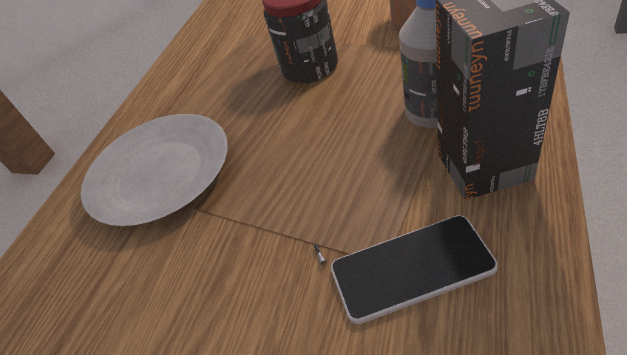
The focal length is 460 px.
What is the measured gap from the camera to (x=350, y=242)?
0.460 m

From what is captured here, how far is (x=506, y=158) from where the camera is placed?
43.5cm

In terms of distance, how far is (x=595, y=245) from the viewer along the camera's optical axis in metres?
1.290

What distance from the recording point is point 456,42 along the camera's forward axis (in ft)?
1.202

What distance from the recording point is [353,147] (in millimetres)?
552

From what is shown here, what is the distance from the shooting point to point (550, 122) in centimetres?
51.6

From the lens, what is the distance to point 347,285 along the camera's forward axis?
0.421 metres

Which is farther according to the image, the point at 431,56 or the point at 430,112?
the point at 430,112

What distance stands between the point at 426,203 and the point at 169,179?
31.4 cm

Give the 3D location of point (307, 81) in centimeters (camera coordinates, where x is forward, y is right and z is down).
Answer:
(65.1, -0.9, -13.6)

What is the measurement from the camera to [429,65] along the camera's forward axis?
0.483m

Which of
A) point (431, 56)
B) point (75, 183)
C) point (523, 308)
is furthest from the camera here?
point (75, 183)

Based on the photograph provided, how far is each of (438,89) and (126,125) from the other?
468mm

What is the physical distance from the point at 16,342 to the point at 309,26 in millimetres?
484

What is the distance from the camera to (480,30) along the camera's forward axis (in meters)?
0.340

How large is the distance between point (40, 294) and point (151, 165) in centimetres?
19.5

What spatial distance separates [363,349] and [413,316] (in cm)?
5.2

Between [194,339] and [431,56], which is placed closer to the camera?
[194,339]

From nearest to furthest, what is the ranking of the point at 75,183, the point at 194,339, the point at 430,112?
the point at 194,339, the point at 430,112, the point at 75,183

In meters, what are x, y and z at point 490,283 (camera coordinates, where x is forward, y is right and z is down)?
(0.403, 0.155, 0.093)

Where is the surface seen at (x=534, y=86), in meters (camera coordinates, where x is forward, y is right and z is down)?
(0.378, 0.182, -0.075)

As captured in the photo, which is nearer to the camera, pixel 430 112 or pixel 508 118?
pixel 508 118

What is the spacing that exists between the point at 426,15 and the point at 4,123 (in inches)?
78.60
